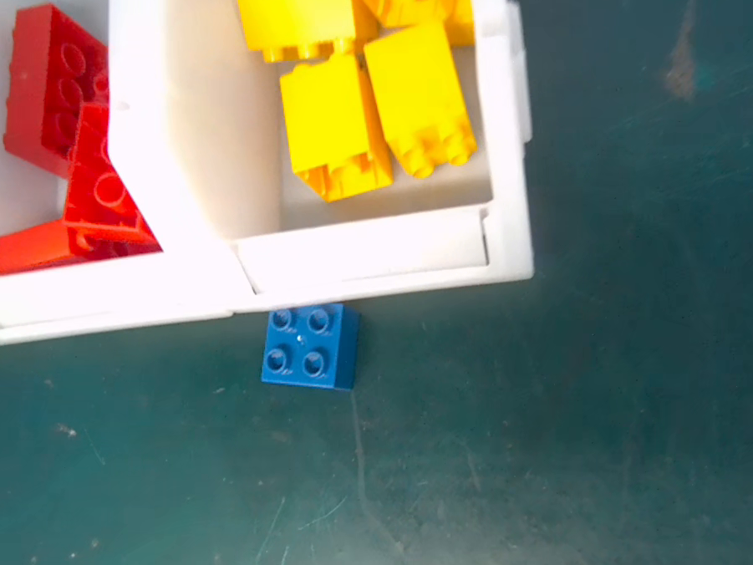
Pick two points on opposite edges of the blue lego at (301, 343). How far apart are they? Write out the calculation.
Real size ≈ 3.6 cm
Edges: (267, 340), (356, 348)
Apparent size = sqrt((356 - 267)^2 + (348 - 340)^2) = 89 px
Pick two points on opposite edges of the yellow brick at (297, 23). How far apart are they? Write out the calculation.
Real size ≈ 5.2 cm
Edges: (244, 30), (372, 14)
Apparent size = sqrt((372 - 244)^2 + (30 - 14)^2) = 129 px
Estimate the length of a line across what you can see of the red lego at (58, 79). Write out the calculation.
Real size ≈ 7.0 cm
Edges: (50, 172), (64, 14)
Apparent size = sqrt((64 - 50)^2 + (172 - 14)^2) = 159 px
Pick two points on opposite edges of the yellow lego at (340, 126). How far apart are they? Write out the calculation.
Real size ≈ 3.6 cm
Edges: (288, 140), (378, 116)
Apparent size = sqrt((378 - 288)^2 + (140 - 116)^2) = 93 px
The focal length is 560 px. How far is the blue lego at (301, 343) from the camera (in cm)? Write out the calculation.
Distance from the camera = focal length * real size / apparent size = 560 * 3.6 / 89 = 22.7 cm
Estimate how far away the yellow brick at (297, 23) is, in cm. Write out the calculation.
Distance from the camera = focal length * real size / apparent size = 560 * 5.2 / 129 = 22.6 cm
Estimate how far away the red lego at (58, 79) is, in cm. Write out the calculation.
Distance from the camera = focal length * real size / apparent size = 560 * 7.0 / 159 = 24.7 cm
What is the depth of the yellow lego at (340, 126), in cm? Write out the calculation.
Distance from the camera = focal length * real size / apparent size = 560 * 3.6 / 93 = 21.7 cm
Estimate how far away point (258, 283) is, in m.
0.213
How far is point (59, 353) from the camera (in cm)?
26.9
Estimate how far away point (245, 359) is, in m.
0.251
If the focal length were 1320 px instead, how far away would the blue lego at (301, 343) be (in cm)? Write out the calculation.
Distance from the camera = focal length * real size / apparent size = 1320 * 3.6 / 89 = 53.4 cm
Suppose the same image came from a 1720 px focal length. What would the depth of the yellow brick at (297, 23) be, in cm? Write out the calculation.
Distance from the camera = focal length * real size / apparent size = 1720 * 5.2 / 129 = 69.3 cm
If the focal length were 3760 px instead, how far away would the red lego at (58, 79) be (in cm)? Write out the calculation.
Distance from the camera = focal length * real size / apparent size = 3760 * 7.0 / 159 = 165.5 cm
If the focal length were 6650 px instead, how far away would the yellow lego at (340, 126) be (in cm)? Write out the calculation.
Distance from the camera = focal length * real size / apparent size = 6650 * 3.6 / 93 = 257.4 cm
